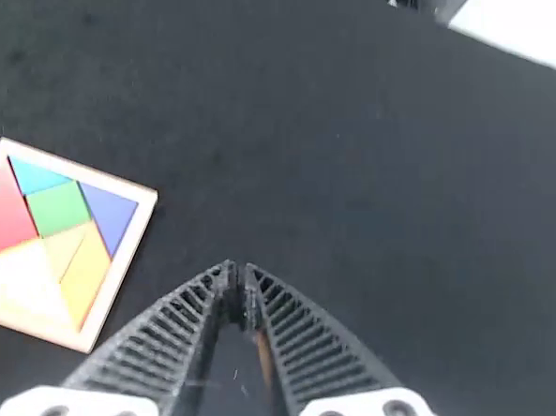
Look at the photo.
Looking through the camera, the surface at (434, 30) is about 449 mm away.
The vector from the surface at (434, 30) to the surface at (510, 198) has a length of 190 mm.
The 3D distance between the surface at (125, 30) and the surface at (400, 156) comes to 268 mm.
